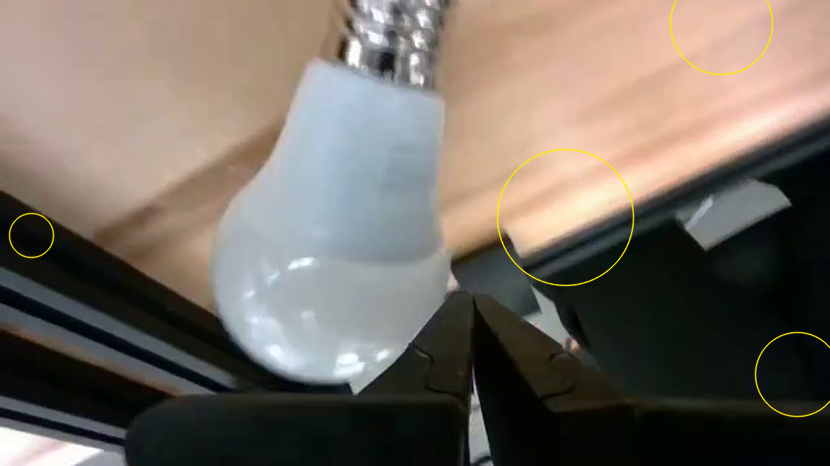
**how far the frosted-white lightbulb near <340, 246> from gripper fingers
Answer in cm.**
3.5

